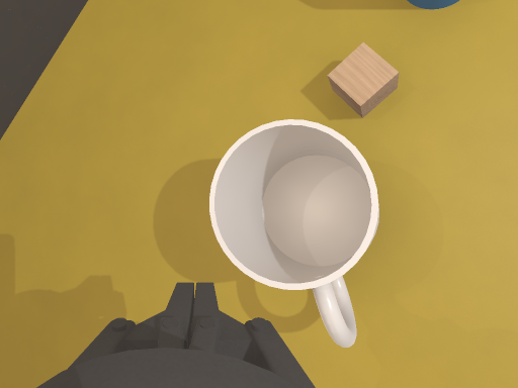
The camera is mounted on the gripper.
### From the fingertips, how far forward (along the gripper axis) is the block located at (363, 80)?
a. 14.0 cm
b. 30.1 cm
a.

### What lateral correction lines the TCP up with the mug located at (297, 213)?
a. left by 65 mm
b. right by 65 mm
b.

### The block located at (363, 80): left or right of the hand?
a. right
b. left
a.

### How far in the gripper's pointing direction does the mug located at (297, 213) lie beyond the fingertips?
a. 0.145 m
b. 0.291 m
a.

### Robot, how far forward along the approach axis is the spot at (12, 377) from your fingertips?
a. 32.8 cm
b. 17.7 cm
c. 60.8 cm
b.

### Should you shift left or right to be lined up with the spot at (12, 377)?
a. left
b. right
a.

